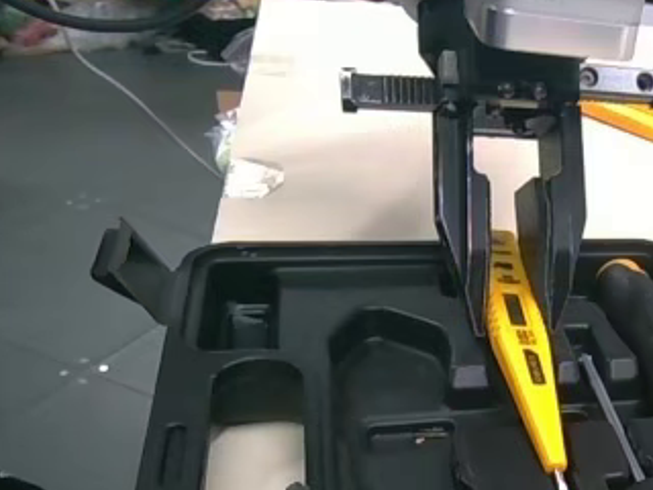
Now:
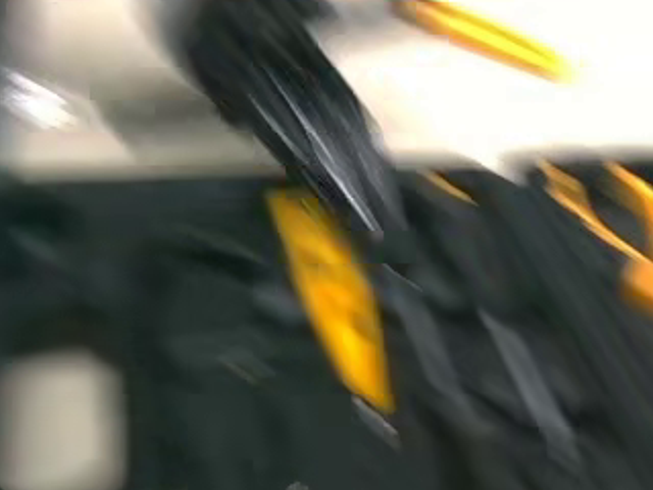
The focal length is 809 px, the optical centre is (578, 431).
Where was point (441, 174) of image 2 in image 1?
[622, 254]
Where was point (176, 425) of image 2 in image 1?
out of view
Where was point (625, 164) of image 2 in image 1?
out of view
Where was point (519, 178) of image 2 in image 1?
out of view
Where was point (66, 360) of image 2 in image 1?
[262, 426]
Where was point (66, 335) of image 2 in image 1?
[265, 402]
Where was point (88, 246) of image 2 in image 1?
[290, 317]
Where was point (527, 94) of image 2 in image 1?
out of view
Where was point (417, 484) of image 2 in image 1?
out of view
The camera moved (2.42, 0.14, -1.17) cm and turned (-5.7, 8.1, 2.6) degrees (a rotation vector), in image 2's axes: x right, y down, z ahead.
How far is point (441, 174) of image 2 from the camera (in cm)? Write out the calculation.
Same point in image 1: (622, 254)
Lens distortion: small
Without the rotation = (622, 254) rotated by (5.7, -8.1, -2.6) degrees = (497, 167)
Parallax in x = 497 − 441 = 56 px
Pixels from centre = 497 − 578 = -81 px
Depth = (focal length × move right − pixels from centre × move ahead) ÷ parallax = (809 × 2.42 − (-81) × (-1.17)) ÷ 56 = (1957.78 − 94.77) ÷ 56 = 1863.01 ÷ 56 = 33.3 cm
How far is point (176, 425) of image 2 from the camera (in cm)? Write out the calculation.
Same point in image 1: out of view, so can't triangulate
Estimated depth ≈ 23.5 cm
